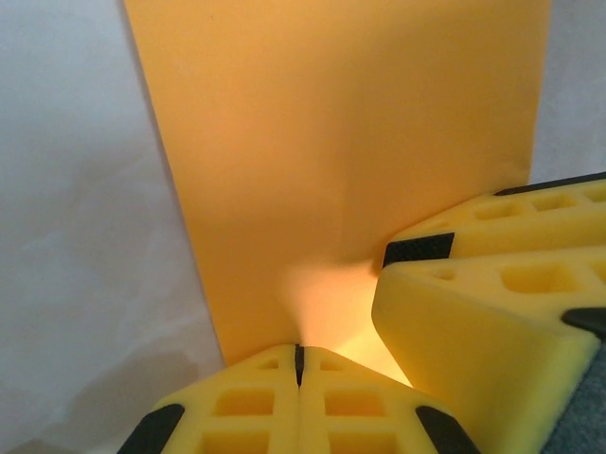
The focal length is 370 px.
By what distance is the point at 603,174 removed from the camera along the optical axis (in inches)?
3.69

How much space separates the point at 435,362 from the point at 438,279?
15mm

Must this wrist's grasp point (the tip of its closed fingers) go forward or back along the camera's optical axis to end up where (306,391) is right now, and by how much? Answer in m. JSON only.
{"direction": "back", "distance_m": 0.025}

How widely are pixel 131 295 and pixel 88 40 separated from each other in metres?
0.045

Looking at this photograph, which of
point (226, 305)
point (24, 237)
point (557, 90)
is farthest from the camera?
point (557, 90)

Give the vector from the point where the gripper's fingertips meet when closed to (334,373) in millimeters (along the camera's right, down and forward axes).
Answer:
(7, -5, -18)

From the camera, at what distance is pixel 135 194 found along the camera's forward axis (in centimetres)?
6.7

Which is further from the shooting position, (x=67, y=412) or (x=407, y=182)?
(x=407, y=182)

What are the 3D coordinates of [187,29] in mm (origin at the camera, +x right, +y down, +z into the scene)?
(-19, -34, 63)

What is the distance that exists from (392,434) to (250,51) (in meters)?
0.070

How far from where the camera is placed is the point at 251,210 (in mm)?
78

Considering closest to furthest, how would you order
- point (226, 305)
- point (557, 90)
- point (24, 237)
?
point (24, 237) → point (226, 305) → point (557, 90)

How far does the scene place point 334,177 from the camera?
0.085 meters

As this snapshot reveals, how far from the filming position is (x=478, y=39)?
92mm

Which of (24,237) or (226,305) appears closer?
(24,237)

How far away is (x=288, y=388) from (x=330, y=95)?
6.0 cm

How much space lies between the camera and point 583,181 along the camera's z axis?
9.3cm

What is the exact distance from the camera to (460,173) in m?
0.102

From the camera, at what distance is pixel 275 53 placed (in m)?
0.071

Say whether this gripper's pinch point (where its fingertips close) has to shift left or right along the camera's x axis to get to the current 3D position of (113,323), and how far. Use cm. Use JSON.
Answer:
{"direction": "left", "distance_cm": 3.7}

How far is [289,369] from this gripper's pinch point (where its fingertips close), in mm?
18

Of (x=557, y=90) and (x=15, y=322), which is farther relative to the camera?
(x=557, y=90)

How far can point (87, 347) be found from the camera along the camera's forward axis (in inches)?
2.82

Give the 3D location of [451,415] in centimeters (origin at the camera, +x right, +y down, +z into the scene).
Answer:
(2.6, 3.1, 6.1)

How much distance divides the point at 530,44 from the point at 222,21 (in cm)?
8.6

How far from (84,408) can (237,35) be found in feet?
0.259

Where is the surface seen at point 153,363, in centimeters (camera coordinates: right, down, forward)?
(-3.0, 2.8, 7.9)
